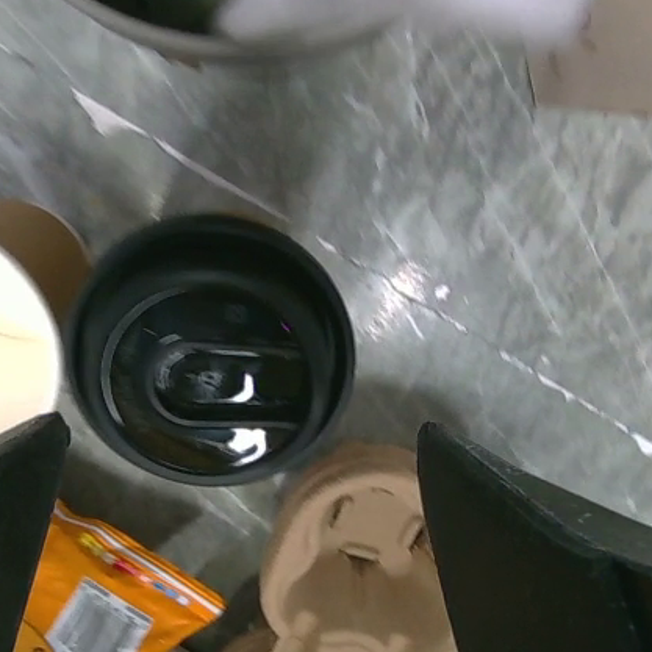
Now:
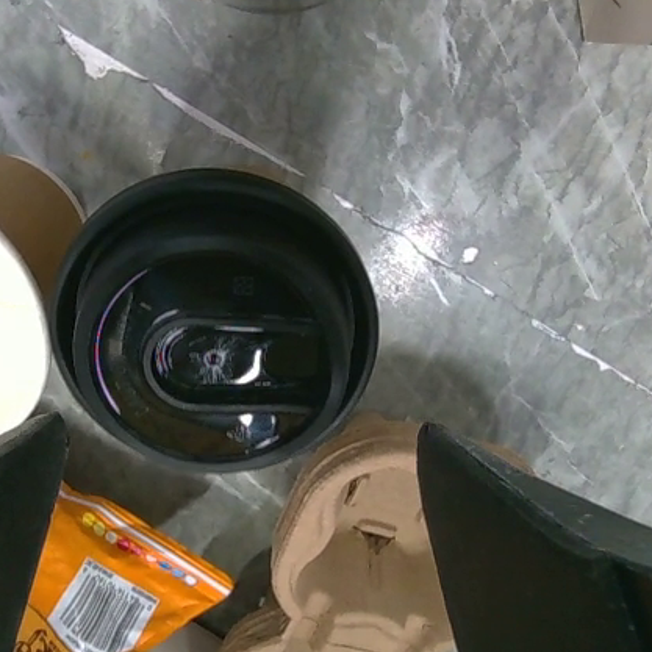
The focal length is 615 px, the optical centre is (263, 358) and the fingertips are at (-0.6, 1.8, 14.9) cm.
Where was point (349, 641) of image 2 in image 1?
out of view
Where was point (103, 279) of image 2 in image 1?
[115, 307]
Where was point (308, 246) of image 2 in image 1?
[294, 282]
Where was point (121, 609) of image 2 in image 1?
[116, 627]
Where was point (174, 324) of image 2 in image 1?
[174, 347]
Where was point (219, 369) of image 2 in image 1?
[214, 388]
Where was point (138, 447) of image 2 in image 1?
[137, 461]
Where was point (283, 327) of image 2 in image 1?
[271, 351]
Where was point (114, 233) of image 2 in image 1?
[124, 268]
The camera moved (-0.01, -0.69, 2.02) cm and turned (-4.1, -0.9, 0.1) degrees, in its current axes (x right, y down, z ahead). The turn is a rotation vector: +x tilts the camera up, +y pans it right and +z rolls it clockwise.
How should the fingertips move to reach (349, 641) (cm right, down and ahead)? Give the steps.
Same point in image 1: out of view, so can't triangulate
Depth by eye ≈ 27.1 cm
Right of the camera = (x − centre x) × depth ÷ focal length = (349 − 263) × 27.1 ÷ 615 = 3.8 cm
Down from the camera = (y − centre y) × depth ÷ focal length = (641 − 358) × 27.1 ÷ 615 = 12.5 cm
Offset = (right, down, depth) − fingertips = (3.8, 12.5, 27.1) − (-0.6, 1.8, 14.9) = (4.4, 10.7, 12.2) cm
Between the fingers? no
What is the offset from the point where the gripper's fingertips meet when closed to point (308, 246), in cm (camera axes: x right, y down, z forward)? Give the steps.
Same point in image 1: (294, 282)
Lens distortion: small
With the camera's turn undone = (294, 282) rotated by (4.1, 0.9, -0.1) degrees = (304, 237)
Parallax in y = 237 − 246 = -9 px, too small to triangulate
Depth by eye ≈ 14.9 cm
Right of the camera = (x − centre x) × depth ÷ focal length = (308 − 263) × 14.9 ÷ 615 = 1.1 cm
Down from the camera = (y − centre y) × depth ÷ focal length = (246 − 358) × 14.9 ÷ 615 = -2.7 cm
Offset = (right, down, depth) − fingertips = (1.1, -2.7, 14.9) − (-0.6, 1.8, 14.9) = (1.7, -4.5, 0.0) cm
Between the fingers? no
